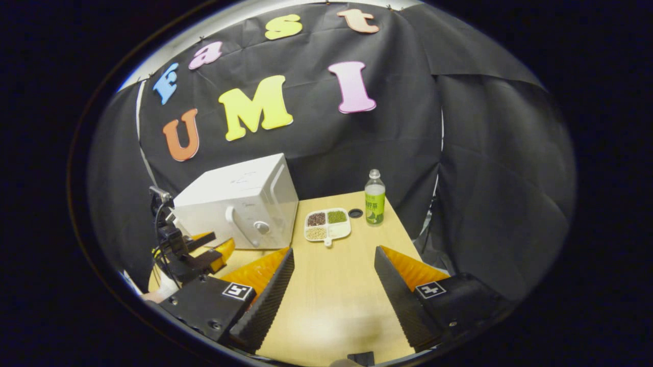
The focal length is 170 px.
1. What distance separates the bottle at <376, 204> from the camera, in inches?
18.5
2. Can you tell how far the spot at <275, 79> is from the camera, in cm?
56.3
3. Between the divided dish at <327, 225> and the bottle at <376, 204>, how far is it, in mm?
195
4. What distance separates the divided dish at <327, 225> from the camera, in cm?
56.1
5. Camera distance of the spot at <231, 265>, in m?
0.437
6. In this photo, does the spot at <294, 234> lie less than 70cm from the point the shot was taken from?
yes
